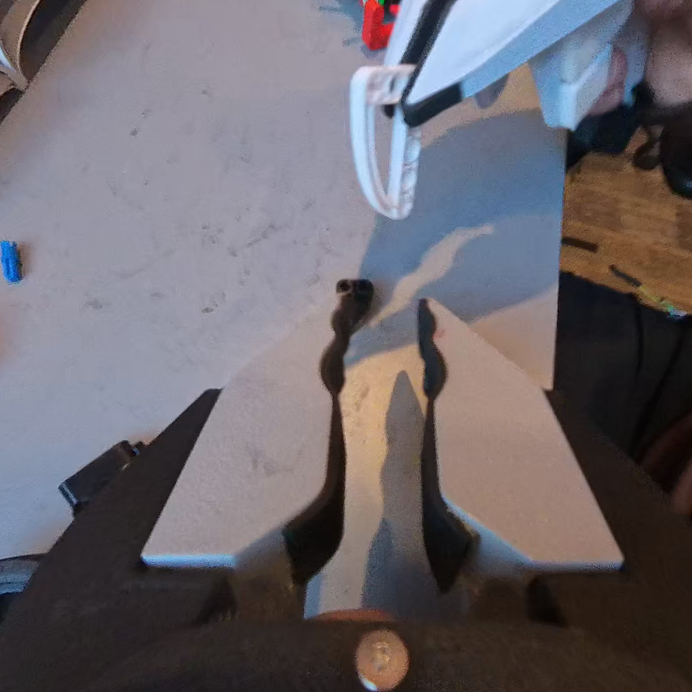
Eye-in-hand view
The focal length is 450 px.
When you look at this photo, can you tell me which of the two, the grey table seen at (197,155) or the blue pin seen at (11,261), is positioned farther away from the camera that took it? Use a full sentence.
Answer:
Of the grey table seen at (197,155) and the blue pin seen at (11,261), the more remote from the camera is the grey table.
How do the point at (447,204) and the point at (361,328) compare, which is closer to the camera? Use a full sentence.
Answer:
Checking the point at (447,204) against the point at (361,328), the one with less depth is the point at (361,328).
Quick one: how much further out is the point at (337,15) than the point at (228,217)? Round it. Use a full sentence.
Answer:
Along the optical axis, the point at (337,15) is offset behind the point at (228,217) by 6 centimetres.
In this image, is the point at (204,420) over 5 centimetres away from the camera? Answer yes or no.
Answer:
Yes.
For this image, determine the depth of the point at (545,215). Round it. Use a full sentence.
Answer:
The picture puts the point at (545,215) at a depth of 22 centimetres.
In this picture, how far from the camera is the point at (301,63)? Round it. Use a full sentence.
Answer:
The point at (301,63) lies at roughly 25 centimetres from the camera.
